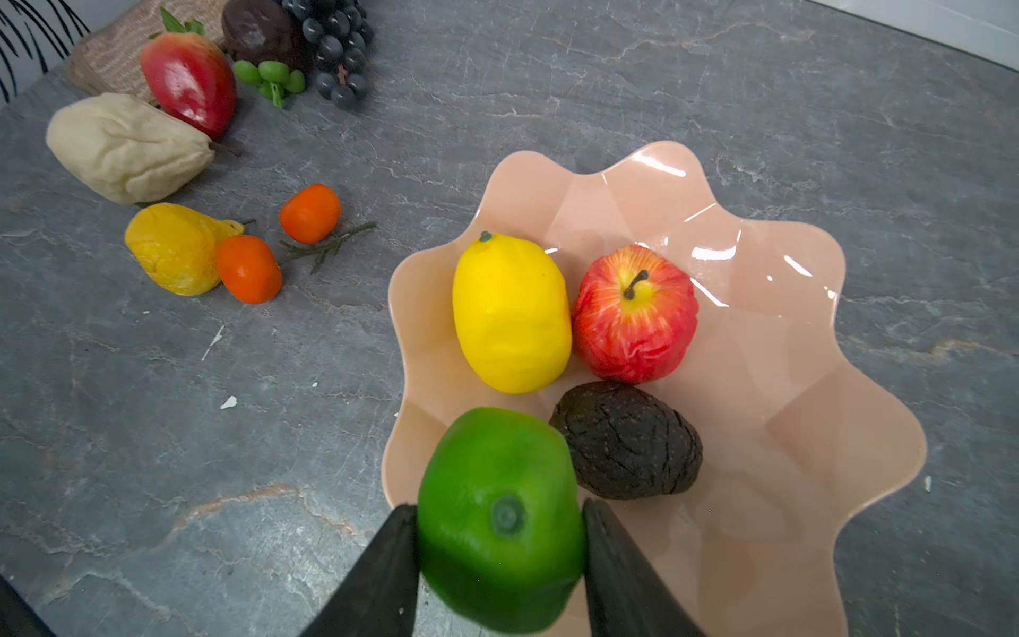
Looking at this image, is the red apple too wide for a gripper whose fingers open to 3cm? Answer in JSON. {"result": true}
To put the dark brown fruit at [259, 33] where the red apple is, should it go right or left in the photo? Answer in JSON. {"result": "right"}
The yellow lemon narrower than 3cm? Answer in JSON. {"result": false}
To reach the dark avocado in this image, which way should the red apple go vertically? Answer in JSON. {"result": "down"}
With the camera as the reference point, is the strawberry at [187, 83] closer or farther than the green lime? Answer in JSON. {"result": "farther"}
Considering only the image's vertical axis, to reach the beige pear, which way does the crumpled yellow fruit at [171, 248] need to move? Answer in JSON. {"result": "up"}
In terms of the image's left and right, which way does the green lime go to reach the dark brown fruit at [259, 33]? Answer in JSON. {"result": "left"}
